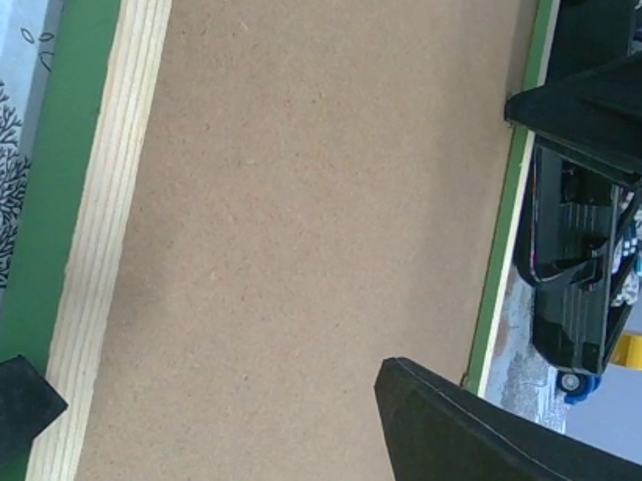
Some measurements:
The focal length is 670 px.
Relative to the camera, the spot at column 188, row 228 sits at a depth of 18.8 centimeters.
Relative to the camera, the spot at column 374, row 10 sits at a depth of 26.9 centimeters.
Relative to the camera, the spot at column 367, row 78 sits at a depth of 27.1 centimeters.
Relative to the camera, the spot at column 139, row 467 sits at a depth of 18.1 centimeters.
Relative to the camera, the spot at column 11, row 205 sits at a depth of 14.3 centimeters.
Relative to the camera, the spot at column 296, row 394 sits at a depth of 25.2 centimeters.
